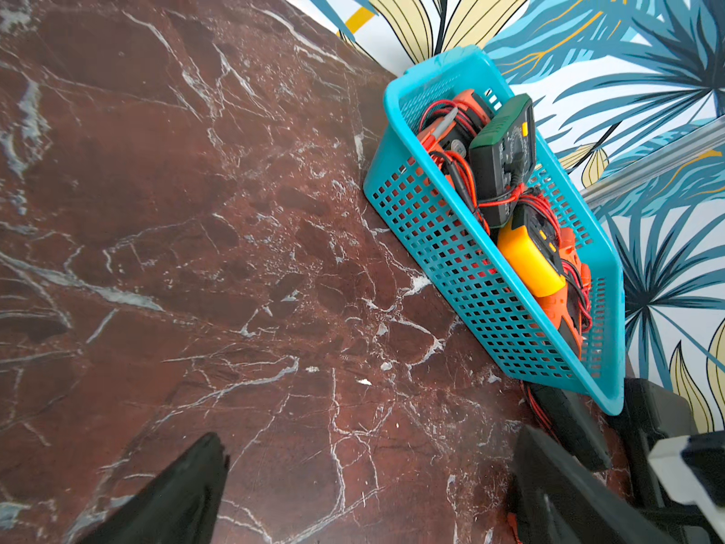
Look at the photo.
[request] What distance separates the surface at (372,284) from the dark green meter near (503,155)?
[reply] About 161 mm.
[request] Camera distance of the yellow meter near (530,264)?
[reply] About 280 mm.
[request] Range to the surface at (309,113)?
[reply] About 332 mm.
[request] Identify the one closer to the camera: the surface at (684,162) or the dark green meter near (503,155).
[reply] The dark green meter near (503,155).
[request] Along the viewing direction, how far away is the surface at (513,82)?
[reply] About 503 mm.
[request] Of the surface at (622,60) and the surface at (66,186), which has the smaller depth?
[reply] The surface at (66,186).
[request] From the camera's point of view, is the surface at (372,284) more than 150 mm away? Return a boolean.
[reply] True
